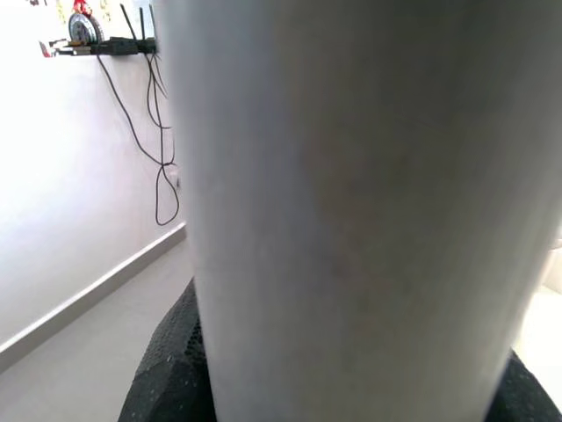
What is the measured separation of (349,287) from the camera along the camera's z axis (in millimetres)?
51

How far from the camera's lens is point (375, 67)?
0.040 meters

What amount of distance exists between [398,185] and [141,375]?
5.6cm

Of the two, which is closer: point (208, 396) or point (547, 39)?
point (547, 39)

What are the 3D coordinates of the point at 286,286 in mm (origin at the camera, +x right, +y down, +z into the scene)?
(1, 11, 51)

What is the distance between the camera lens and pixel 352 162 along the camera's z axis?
4.3 centimetres

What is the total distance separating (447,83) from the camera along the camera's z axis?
4.0cm

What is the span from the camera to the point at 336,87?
0.134 ft

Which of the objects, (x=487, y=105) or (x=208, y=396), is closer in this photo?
(x=487, y=105)

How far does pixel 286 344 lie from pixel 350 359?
0.41 inches

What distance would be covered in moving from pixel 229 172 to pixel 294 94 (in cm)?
1.4

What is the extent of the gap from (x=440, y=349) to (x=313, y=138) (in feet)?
0.137

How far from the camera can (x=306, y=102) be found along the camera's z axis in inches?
1.65

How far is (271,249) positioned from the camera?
0.050m

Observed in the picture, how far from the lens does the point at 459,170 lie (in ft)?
0.144

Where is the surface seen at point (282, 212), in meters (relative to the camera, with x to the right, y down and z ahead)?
(0.000, 0.001, 0.048)

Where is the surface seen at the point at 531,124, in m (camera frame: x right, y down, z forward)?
(0.030, -0.010, 0.043)

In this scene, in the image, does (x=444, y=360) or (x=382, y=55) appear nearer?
(x=382, y=55)

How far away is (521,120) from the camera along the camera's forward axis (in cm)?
4.3
